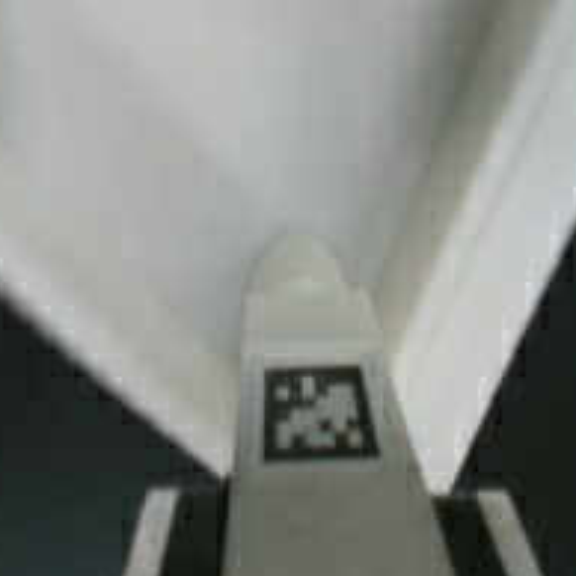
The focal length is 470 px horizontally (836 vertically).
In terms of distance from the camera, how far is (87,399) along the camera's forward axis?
0.153 meters

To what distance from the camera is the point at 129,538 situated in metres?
0.165

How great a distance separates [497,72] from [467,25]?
0.055ft

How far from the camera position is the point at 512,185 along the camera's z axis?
12.2cm

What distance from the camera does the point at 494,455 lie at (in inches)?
6.66

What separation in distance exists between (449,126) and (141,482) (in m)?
0.120

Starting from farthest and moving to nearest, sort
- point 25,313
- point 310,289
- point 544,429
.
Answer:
point 544,429 → point 25,313 → point 310,289

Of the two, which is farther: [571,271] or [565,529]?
[565,529]

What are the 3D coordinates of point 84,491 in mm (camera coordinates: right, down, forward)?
(-68, 39, 160)

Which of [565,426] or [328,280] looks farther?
[565,426]

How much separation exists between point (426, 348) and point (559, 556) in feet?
0.319

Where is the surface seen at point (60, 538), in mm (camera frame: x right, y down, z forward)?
(-78, 48, 163)

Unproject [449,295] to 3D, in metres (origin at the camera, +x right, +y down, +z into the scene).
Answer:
(0.044, 0.001, 0.126)

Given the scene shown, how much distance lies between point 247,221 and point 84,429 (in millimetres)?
67

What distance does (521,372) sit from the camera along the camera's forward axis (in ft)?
0.537

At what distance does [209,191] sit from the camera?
0.468ft

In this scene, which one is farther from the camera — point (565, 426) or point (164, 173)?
point (565, 426)

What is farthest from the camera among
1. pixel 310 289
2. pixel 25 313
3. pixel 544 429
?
pixel 544 429

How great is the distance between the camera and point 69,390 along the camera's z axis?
0.152 meters

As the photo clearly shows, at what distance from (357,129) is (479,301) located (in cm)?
4.5

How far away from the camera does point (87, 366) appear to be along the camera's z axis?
0.151m

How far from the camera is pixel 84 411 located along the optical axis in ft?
0.506

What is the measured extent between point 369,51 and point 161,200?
0.220 ft
